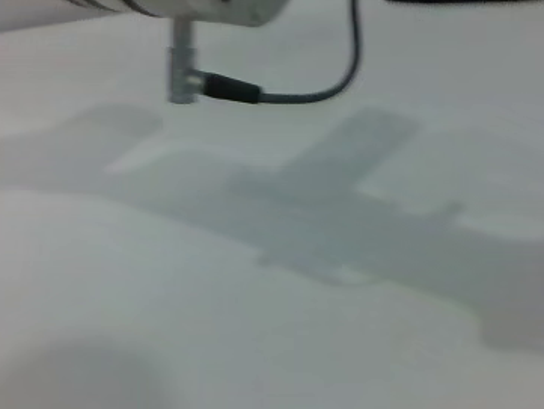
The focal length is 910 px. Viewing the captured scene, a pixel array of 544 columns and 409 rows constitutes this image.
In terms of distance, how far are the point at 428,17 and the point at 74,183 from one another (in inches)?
12.28

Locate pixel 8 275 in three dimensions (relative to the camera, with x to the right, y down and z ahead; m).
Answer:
(-0.122, 0.033, 0.427)

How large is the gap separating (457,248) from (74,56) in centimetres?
33.6

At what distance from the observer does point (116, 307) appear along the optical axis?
403 millimetres

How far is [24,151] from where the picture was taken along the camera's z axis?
52.5 cm

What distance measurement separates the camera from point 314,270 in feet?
1.374

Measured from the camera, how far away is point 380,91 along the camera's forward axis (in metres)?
0.574

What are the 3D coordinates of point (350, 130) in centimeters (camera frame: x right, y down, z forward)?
(4.6, -4.3, 53.2)

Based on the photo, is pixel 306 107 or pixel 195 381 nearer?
pixel 195 381

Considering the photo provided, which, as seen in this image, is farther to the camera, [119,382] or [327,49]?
[327,49]

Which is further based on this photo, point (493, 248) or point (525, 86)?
point (525, 86)

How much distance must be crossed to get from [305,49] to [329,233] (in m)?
0.231

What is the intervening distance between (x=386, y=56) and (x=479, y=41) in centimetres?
6.9

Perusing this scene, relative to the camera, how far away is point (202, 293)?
0.408 metres

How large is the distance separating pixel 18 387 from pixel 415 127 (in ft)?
0.902

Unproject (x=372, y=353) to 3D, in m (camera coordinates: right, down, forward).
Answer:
(0.041, 0.061, 0.369)

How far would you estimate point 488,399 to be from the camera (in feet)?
1.129

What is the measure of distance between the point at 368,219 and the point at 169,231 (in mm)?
99

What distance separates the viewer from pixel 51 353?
37.9 cm

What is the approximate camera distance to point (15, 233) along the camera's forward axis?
456 mm

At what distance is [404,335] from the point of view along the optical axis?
1.240 ft
